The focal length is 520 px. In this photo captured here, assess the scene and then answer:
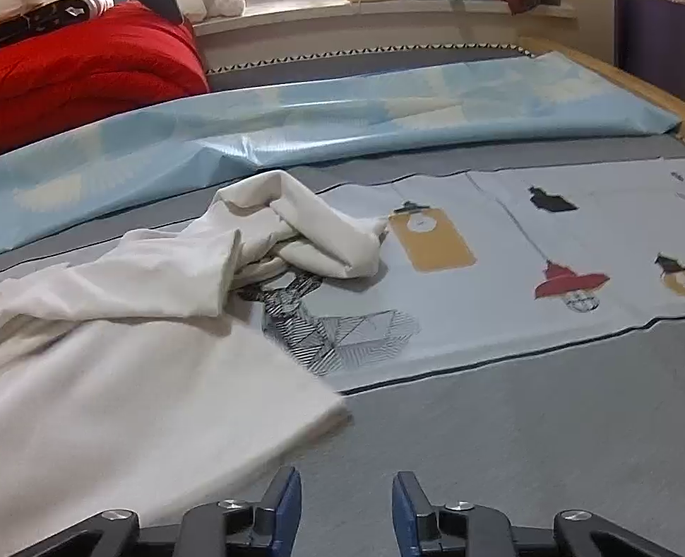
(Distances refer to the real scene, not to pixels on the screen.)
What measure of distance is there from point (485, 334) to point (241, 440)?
0.205 m

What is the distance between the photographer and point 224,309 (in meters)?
0.457

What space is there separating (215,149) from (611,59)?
1.100 metres

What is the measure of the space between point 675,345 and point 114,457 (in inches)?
17.43

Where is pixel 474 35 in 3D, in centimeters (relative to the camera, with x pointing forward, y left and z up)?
(132.1, -35.5, 67.7)

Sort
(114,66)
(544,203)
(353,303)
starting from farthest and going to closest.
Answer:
(114,66), (544,203), (353,303)

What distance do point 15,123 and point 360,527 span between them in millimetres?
856

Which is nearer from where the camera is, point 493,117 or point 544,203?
point 544,203

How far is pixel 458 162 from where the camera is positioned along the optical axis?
0.690m

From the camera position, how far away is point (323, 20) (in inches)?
50.06

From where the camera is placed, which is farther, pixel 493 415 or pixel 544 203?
pixel 544 203

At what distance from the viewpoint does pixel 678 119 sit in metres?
0.762

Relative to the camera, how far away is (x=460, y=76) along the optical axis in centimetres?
91.7

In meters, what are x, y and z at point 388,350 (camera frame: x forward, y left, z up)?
(0.405, -0.036, -0.055)

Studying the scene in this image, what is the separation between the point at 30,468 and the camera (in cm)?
30.2

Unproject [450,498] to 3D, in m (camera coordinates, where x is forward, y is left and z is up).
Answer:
(0.291, -0.065, -0.129)

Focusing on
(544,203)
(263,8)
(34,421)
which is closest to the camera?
(34,421)

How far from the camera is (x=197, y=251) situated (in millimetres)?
449

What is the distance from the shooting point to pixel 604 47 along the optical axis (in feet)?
4.196

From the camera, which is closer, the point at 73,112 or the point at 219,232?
the point at 219,232

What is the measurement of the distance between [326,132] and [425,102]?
0.192 meters

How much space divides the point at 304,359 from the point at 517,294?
0.194m

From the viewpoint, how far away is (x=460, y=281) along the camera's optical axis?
1.543 feet
